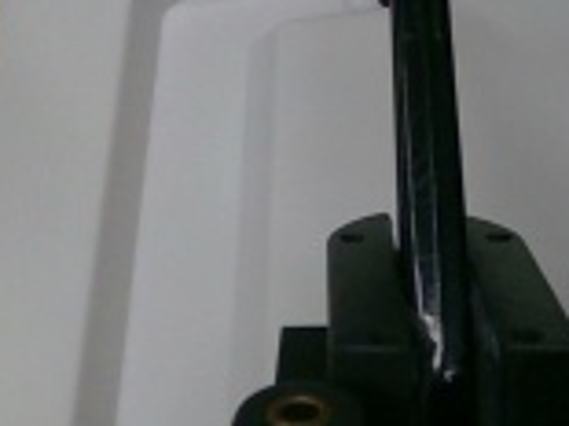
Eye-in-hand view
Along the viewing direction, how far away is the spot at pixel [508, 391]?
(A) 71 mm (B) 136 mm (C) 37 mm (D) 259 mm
A
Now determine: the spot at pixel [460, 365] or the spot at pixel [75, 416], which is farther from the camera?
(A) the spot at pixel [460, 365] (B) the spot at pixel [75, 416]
B
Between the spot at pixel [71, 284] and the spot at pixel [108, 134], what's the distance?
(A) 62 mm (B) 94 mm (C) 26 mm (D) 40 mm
D
